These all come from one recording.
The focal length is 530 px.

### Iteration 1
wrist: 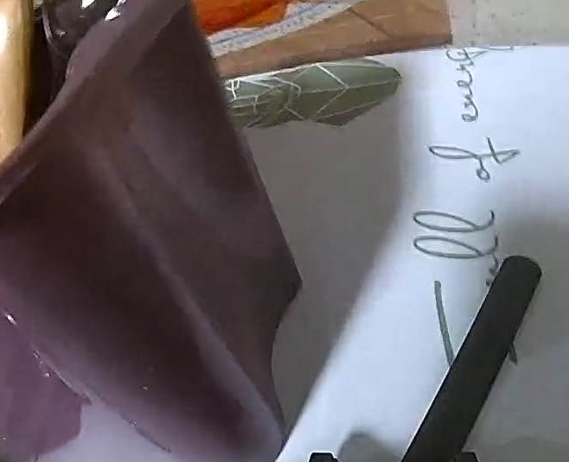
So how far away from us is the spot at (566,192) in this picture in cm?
16.0
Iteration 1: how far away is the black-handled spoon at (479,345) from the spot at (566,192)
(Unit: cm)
6.7

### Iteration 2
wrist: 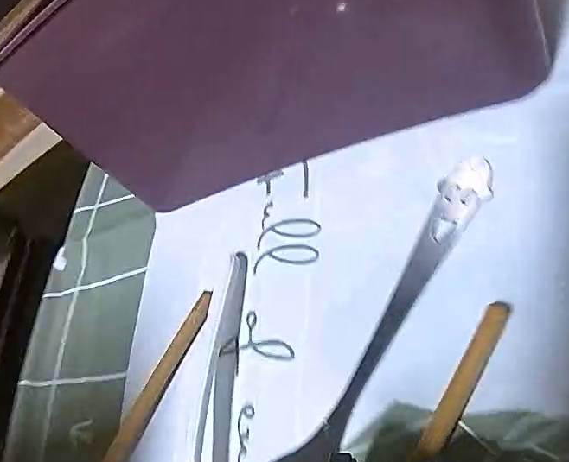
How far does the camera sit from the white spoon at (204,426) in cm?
16.8
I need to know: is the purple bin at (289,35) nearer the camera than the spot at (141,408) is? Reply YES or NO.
YES
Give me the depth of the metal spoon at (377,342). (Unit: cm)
14.7

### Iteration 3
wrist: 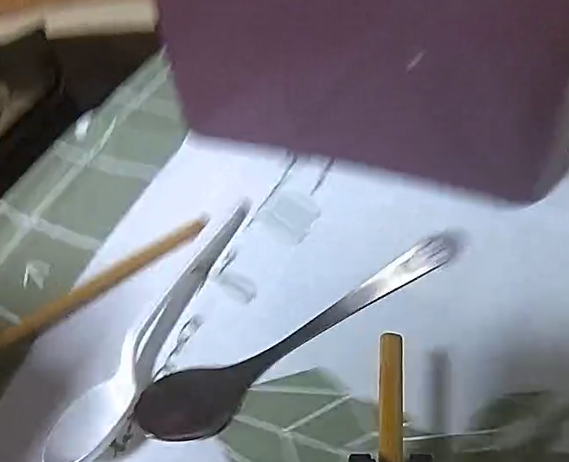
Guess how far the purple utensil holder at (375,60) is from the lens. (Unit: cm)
19.6
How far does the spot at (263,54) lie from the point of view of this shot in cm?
21.7

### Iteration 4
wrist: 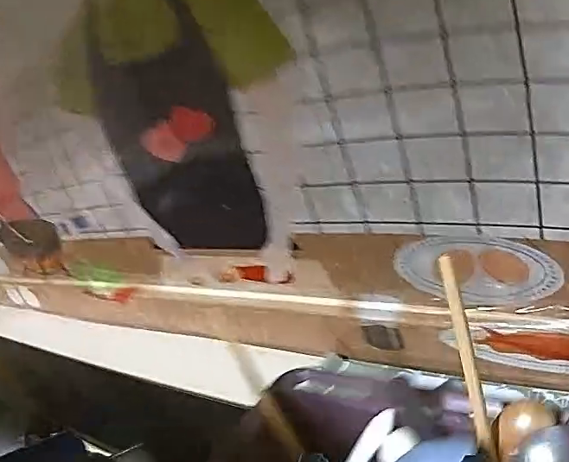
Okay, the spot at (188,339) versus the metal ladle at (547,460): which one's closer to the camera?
metal ladle at (547,460)

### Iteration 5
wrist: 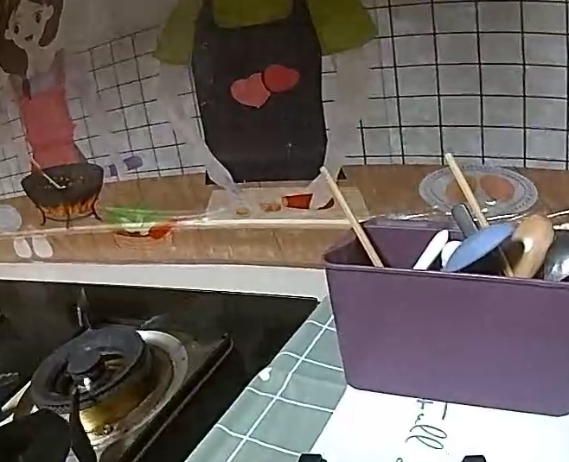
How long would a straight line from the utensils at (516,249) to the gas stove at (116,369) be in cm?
33.8
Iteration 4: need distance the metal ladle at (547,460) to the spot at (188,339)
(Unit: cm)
43.3
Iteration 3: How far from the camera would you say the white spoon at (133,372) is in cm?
18.5
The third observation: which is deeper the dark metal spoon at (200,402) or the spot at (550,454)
dark metal spoon at (200,402)
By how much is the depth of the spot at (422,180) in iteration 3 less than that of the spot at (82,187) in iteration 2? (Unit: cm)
7.9
